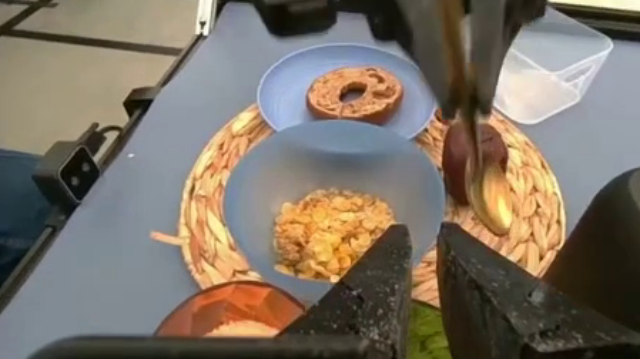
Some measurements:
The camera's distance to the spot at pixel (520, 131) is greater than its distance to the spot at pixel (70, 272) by 109mm.
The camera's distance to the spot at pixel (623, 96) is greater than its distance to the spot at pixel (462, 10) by 406mm.
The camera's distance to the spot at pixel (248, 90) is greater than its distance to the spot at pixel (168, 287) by 187mm.
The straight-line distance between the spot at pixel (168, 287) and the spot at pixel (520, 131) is 401mm.
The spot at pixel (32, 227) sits 561mm from the camera.
